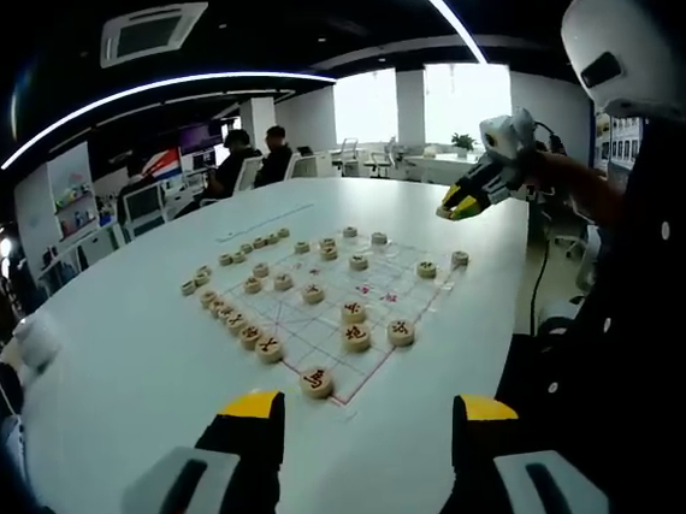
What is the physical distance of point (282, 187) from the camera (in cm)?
110.1

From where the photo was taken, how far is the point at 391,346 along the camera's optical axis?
0.22 m

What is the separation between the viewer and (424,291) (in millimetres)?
293

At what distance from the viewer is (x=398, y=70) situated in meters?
3.85

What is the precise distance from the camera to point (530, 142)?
253 mm

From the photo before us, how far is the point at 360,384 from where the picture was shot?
0.19 meters

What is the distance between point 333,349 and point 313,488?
0.427 feet

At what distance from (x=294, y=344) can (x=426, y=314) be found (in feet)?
0.46

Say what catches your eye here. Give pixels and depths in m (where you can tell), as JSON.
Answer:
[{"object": "line-drawn chessboard", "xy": [319, 329], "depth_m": 0.254}, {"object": "white table", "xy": [126, 368]}]

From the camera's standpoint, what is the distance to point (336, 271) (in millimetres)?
358

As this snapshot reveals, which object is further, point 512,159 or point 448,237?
point 448,237

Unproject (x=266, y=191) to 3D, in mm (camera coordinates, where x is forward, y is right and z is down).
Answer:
(1062, -339, -290)

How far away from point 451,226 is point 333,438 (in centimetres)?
45.3

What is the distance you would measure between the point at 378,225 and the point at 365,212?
10.6 cm

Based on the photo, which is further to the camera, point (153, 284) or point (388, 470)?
point (153, 284)

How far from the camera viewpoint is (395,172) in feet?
14.56

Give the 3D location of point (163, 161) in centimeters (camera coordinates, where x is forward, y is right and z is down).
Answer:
(478.5, -446.8, -245.2)

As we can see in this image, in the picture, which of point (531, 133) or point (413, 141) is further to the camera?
point (413, 141)
